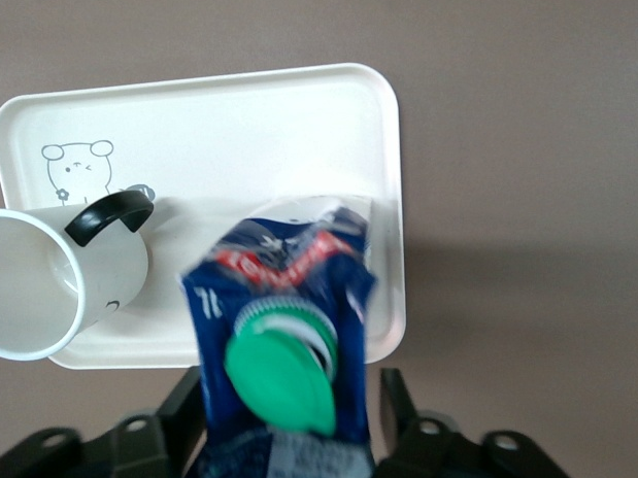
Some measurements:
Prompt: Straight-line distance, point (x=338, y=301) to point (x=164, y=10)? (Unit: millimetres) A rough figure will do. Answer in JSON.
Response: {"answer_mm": 285}

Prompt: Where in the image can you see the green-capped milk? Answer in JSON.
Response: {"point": [281, 291]}

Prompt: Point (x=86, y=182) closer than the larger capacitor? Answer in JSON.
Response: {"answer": null}

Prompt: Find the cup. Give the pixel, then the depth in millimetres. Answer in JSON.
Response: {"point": [53, 286], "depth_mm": 311}

